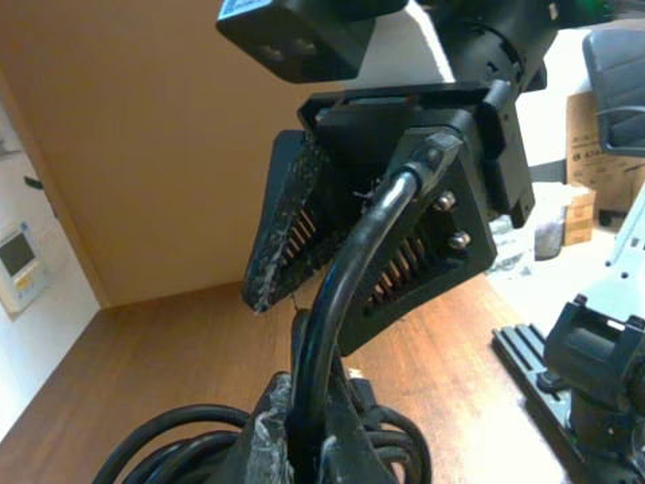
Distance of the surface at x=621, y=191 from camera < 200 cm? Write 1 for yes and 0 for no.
0
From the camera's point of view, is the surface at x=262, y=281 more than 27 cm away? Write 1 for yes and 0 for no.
0
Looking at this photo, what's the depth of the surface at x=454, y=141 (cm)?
14.2 cm.
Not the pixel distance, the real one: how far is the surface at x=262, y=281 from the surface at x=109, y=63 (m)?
0.789 m.
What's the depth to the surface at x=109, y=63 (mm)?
788 mm.
